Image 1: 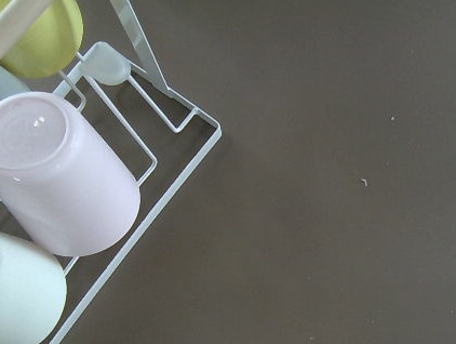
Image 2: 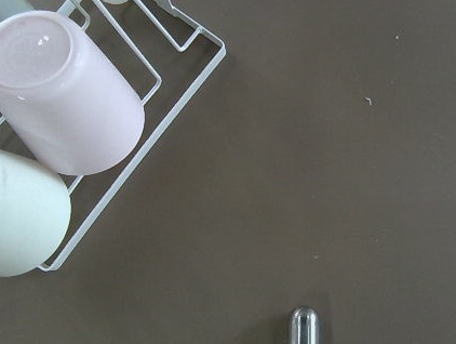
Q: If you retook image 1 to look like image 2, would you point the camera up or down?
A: down
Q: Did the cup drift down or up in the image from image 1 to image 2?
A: up
